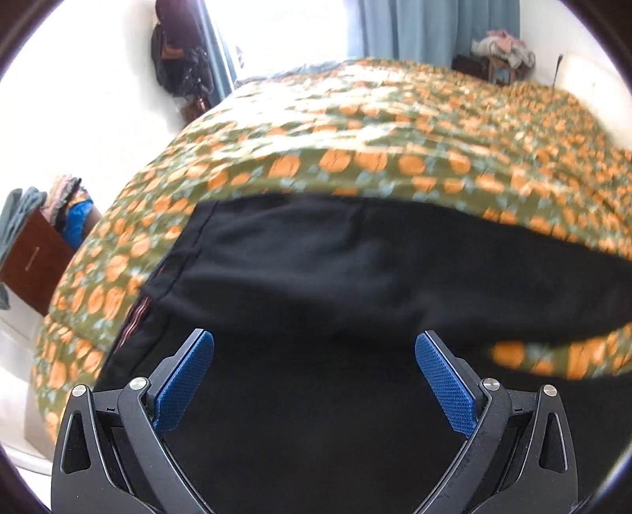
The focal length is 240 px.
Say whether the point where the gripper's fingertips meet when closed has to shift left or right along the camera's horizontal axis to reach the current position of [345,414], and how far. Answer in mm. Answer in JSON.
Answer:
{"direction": "right", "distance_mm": 22}

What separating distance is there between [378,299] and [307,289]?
0.05 m

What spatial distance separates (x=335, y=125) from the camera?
16.92 inches

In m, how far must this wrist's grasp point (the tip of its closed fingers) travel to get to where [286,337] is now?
0.06

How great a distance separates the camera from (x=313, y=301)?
0.17m

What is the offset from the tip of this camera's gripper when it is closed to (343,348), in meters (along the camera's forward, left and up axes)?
(0.039, -0.022, -0.029)

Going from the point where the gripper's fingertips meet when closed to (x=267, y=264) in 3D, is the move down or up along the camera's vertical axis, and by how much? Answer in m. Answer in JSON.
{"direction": "up", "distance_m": 0.032}

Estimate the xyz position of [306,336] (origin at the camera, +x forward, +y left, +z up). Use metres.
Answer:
(0.175, 0.005, -0.055)

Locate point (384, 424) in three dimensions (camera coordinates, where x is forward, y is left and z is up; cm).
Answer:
(13.3, -4.8, -10.9)

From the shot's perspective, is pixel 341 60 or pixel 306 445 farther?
pixel 341 60

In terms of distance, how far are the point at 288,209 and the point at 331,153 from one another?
0.12 metres

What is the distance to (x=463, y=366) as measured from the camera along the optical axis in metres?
0.07

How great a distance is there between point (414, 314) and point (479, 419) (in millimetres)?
120

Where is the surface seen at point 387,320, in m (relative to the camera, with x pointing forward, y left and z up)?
(0.164, -0.053, -0.042)

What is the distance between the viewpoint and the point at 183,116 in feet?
6.21

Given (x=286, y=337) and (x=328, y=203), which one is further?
(x=328, y=203)

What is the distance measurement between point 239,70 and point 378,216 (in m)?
2.78

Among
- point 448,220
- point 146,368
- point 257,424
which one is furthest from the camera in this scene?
point 448,220

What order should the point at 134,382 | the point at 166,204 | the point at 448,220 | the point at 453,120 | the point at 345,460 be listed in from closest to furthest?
the point at 134,382 → the point at 345,460 → the point at 448,220 → the point at 166,204 → the point at 453,120

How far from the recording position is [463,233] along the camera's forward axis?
9.39 inches

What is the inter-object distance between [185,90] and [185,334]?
2.33 meters

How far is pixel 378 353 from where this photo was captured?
0.536 ft

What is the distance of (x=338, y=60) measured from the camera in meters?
0.96

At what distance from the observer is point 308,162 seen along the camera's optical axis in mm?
334

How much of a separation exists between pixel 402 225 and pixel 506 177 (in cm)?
23.4

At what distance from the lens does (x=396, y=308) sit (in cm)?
16.9

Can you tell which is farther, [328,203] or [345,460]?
[328,203]
